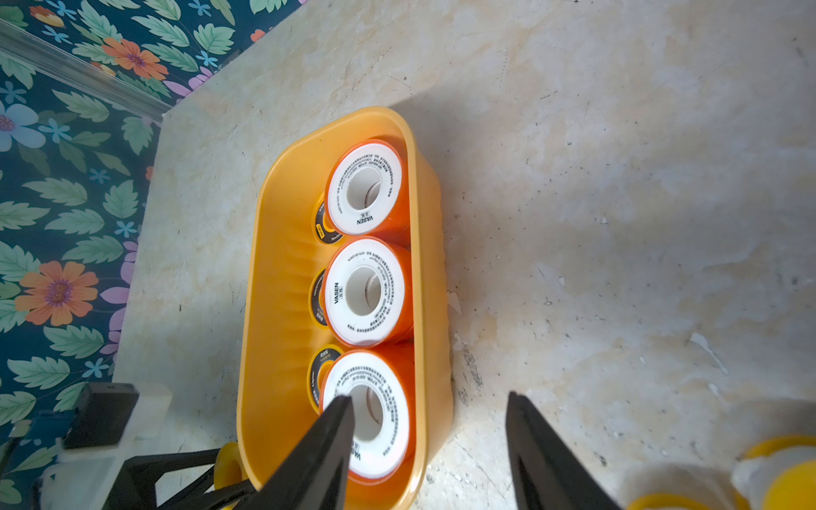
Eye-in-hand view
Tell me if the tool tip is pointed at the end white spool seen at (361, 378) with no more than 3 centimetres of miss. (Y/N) N.
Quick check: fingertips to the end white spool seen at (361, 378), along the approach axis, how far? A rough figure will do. Around 6 centimetres forward.
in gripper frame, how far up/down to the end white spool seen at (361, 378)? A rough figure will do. In the gripper's frame, the vertical correction needed to align with the end white spool seen at (361, 378) is 6 centimetres down.
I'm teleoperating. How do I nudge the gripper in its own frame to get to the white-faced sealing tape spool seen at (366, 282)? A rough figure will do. Go 4 centimetres to the left, 2 centimetres down and 11 centimetres forward.
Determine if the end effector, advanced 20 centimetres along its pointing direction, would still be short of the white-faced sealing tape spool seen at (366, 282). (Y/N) N.
